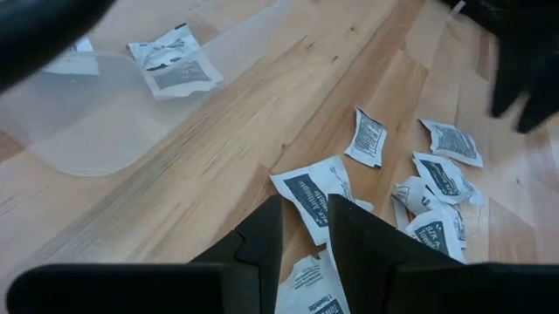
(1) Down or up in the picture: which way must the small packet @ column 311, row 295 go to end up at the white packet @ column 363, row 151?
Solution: Up.
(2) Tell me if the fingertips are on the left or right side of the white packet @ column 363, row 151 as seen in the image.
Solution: Left.
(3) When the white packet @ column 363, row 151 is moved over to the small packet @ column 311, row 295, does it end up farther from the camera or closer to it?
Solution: Closer.
